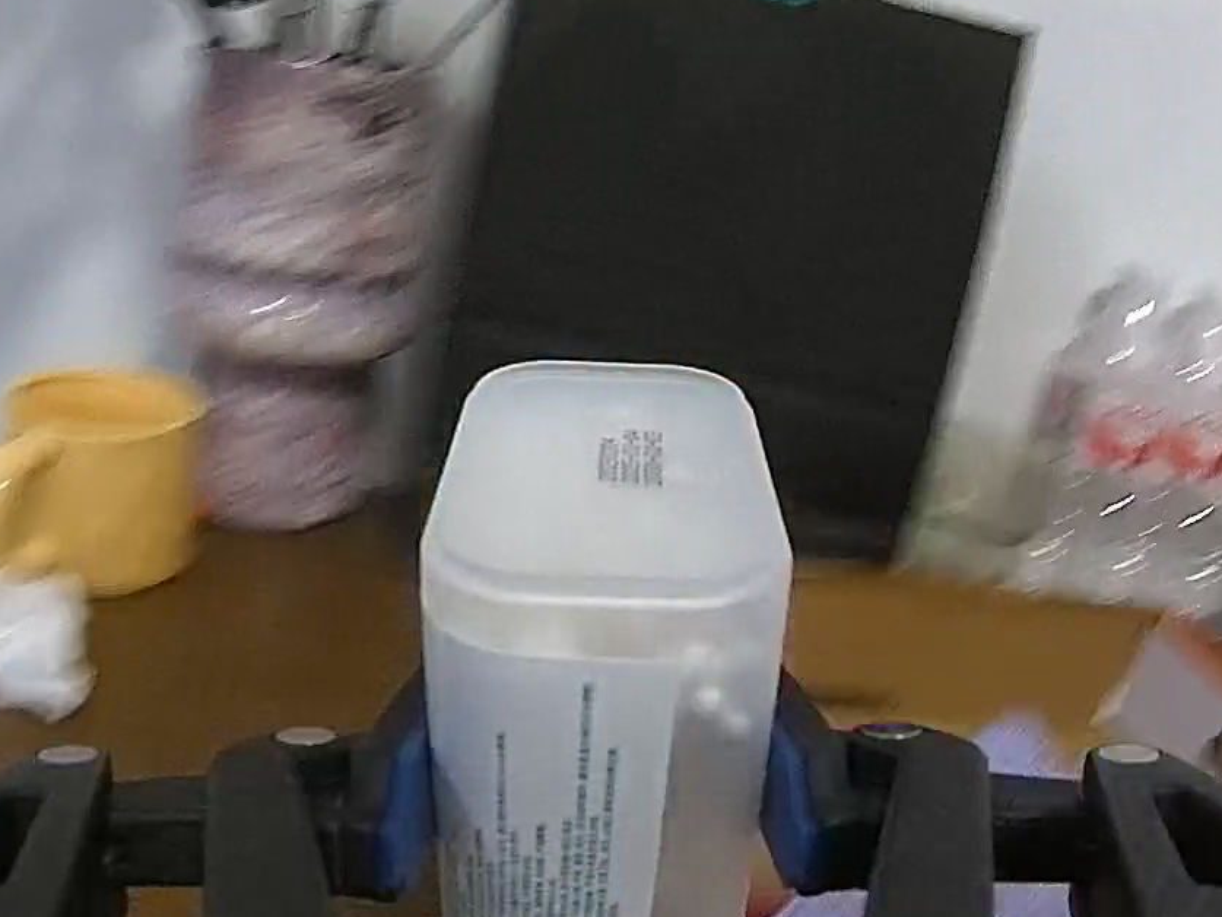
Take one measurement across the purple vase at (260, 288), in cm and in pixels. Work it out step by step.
Actual span ~ 12.6 cm
Opposite edges: (171, 279), (413, 305)
Apparent span = sqrt((413 - 171)**2 + (305 - 279)**2) = 243 px
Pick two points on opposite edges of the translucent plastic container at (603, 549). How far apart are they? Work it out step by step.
Actual span ~ 3.7 cm
Opposite edges: (425, 668), (775, 681)
Apparent span = sqrt((775 - 425)**2 + (681 - 668)**2) = 350 px
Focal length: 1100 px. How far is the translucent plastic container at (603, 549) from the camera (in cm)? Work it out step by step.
Depth = focal length * actual span / apparent span = 1100 * 3.7 / 350 = 11.6 cm
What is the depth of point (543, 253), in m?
0.52
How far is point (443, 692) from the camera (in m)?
0.11
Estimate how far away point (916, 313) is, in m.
0.53
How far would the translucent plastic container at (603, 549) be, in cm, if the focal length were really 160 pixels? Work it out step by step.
Depth = focal length * actual span / apparent span = 160 * 3.7 / 350 = 1.7 cm
